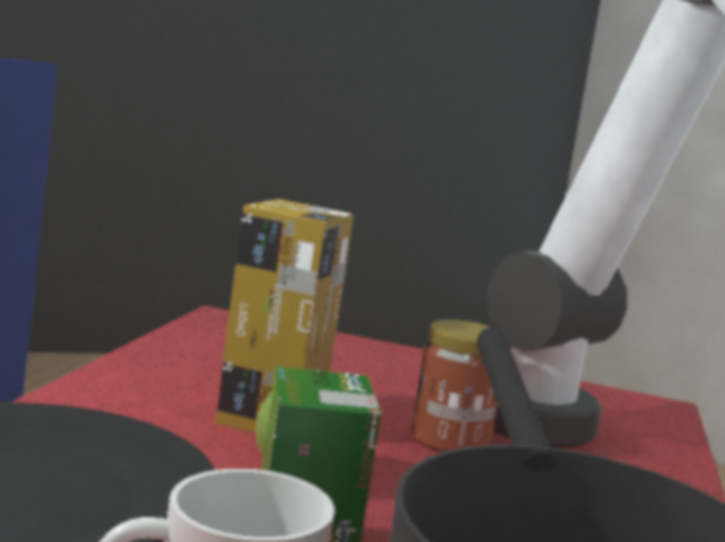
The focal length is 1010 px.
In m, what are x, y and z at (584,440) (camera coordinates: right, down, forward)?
(0.212, 0.163, 0.963)

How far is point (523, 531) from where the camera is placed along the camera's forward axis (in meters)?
0.62

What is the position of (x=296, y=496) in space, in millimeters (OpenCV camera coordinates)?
(-38, 131, 600)

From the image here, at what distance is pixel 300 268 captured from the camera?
0.85 m

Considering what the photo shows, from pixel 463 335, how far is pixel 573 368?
0.14 meters

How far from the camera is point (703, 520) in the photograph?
57.0cm

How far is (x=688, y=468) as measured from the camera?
0.95 m

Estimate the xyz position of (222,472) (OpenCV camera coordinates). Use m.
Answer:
(-0.080, 0.116, 0.597)

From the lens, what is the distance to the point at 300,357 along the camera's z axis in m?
0.86

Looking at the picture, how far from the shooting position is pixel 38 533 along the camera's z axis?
26.00 inches

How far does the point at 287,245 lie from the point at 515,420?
28.8cm

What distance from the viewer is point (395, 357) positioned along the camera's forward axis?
1.18 metres

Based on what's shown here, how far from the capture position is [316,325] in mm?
872

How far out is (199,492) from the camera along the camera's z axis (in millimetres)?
590
